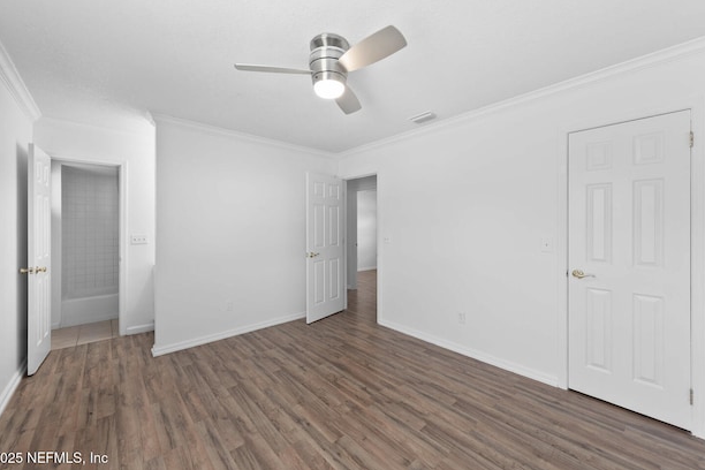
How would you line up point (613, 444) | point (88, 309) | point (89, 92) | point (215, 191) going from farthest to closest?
point (88, 309), point (215, 191), point (89, 92), point (613, 444)

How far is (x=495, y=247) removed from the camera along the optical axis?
2.88 meters

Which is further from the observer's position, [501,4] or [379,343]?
[379,343]

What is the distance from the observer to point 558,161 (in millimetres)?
2468

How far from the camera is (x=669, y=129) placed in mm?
2004

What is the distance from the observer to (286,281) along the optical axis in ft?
13.6

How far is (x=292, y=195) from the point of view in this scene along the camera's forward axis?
4195mm

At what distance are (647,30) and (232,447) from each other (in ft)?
11.6

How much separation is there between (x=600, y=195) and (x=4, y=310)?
4653mm

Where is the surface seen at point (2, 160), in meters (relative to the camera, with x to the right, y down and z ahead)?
(-2.66, -0.56, 2.18)

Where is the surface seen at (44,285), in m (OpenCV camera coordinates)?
(-3.08, 0.50, 2.87)

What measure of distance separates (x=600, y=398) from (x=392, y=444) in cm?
173

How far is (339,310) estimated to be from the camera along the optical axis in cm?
459

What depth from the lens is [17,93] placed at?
7.81ft

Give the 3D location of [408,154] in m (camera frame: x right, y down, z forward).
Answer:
(0.68, -0.99, 3.63)

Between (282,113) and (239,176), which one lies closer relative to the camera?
(282,113)

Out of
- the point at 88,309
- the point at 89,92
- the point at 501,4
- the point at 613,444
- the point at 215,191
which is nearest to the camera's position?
the point at 501,4

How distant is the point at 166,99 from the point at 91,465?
2733mm

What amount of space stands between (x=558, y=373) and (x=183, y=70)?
383 centimetres

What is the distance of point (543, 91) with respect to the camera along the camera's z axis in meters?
2.50

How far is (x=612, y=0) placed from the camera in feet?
4.98

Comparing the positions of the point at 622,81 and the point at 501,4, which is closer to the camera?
the point at 501,4

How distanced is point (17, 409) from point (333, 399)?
7.48 feet
